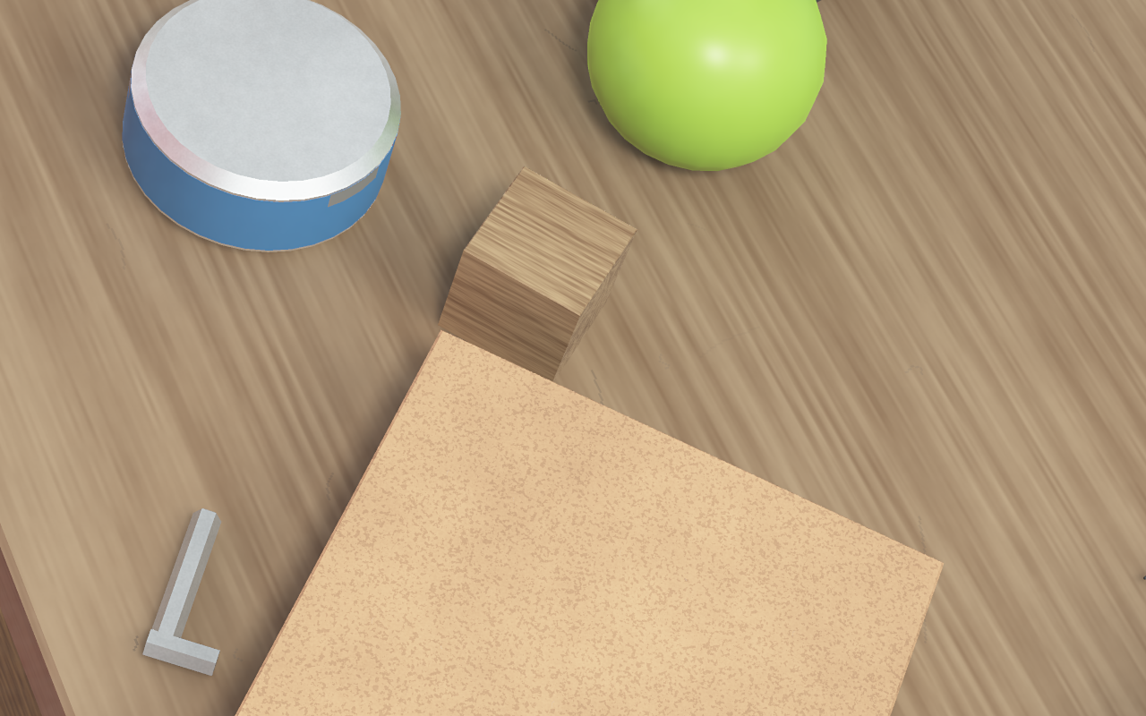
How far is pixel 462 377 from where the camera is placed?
2.641ft

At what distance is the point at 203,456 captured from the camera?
2.677ft

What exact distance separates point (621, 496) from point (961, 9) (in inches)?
11.54

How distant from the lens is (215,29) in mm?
864

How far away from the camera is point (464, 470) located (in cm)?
78.7

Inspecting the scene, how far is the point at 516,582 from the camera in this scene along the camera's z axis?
77.0cm

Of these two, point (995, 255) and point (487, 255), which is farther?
point (995, 255)

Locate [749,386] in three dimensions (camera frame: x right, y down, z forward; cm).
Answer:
(5.7, 0.9, 87.9)

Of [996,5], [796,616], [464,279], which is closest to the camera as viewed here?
[796,616]

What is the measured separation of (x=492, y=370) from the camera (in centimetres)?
80.9

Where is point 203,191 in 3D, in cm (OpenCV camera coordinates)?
(-11.3, -5.1, 83.8)

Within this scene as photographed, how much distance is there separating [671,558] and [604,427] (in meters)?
0.046

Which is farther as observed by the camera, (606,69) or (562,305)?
(606,69)

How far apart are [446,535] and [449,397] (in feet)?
0.154

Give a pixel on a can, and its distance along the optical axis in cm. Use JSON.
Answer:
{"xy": [260, 122], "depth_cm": 84.7}

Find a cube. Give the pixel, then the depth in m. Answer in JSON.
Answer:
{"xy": [536, 275], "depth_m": 0.832}

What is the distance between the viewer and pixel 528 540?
0.779 m

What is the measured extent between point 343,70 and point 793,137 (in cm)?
16.8

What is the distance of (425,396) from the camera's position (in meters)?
0.798
